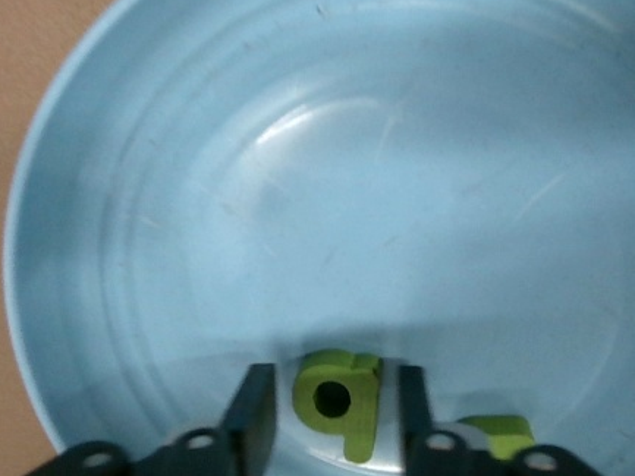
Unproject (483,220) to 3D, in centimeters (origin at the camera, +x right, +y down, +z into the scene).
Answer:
(4.4, -0.5, 14.6)

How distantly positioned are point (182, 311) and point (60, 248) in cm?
3.7

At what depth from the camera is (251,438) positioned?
0.446ft

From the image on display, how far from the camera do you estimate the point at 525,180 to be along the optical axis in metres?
0.14

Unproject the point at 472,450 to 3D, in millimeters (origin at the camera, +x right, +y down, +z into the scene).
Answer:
(34, 46, 122)

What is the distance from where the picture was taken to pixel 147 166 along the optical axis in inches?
6.10

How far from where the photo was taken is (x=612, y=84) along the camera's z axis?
128 millimetres

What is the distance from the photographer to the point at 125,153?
6.00 inches

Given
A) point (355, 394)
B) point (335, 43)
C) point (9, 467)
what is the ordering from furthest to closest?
point (9, 467) → point (355, 394) → point (335, 43)

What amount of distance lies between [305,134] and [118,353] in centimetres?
8.4

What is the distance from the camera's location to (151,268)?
0.17m

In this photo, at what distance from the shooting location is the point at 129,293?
0.547 ft

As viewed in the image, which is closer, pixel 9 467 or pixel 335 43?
pixel 335 43

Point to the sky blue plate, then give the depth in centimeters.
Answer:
(160, 110), 14.8 centimeters

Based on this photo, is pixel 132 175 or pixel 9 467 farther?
pixel 9 467

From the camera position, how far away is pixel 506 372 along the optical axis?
0.520 feet

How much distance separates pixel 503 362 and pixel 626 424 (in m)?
0.04

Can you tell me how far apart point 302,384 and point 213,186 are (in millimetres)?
60
